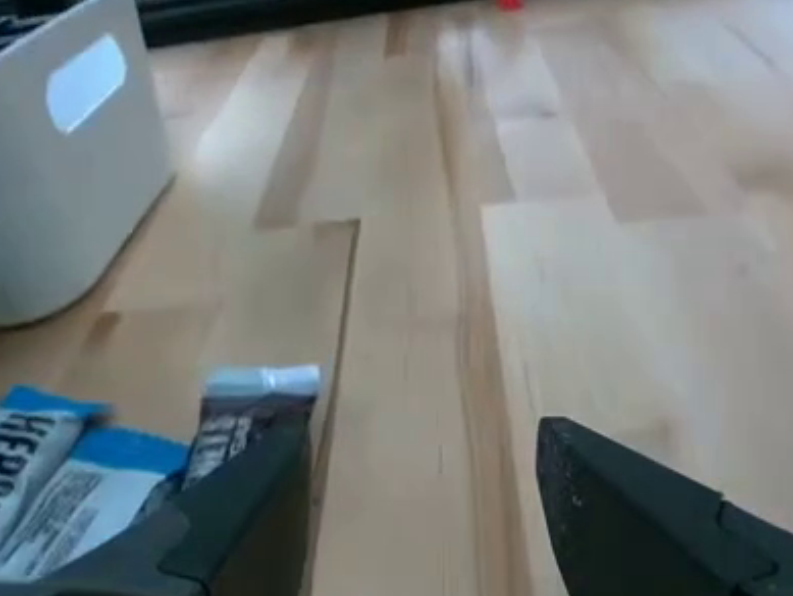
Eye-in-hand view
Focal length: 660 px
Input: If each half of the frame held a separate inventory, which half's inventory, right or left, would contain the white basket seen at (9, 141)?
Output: left
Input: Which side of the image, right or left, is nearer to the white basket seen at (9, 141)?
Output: left
